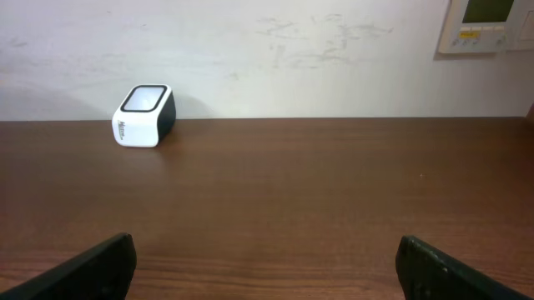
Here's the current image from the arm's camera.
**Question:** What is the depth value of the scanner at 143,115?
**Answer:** Its depth is about 49.8 cm.

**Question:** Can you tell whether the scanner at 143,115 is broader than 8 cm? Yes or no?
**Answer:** yes

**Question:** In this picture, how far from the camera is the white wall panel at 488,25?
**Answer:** The white wall panel at 488,25 sits about 53.0 cm away.

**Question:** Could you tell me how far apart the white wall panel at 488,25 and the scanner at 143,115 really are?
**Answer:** Around 69.1 cm.

